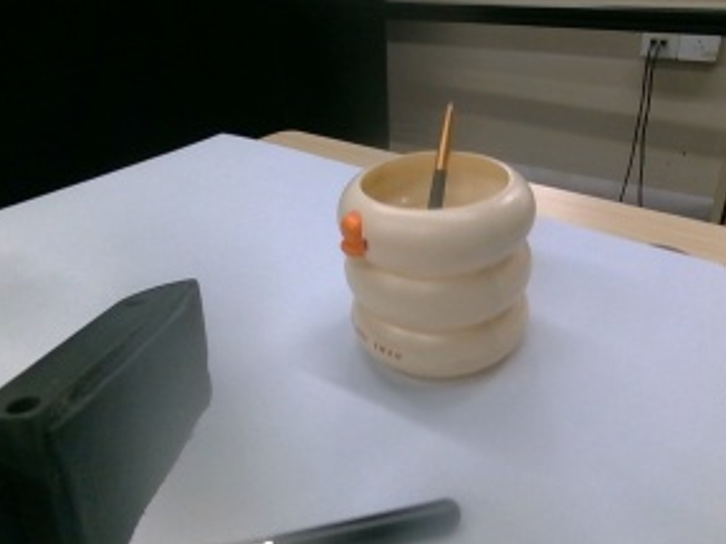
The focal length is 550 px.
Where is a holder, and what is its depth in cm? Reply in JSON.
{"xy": [436, 264], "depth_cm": 25.5}
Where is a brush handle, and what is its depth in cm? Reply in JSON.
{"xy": [307, 537], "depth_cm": 21.3}
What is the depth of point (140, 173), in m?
0.597
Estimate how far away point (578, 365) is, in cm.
30.3
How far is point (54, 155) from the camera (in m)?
1.050
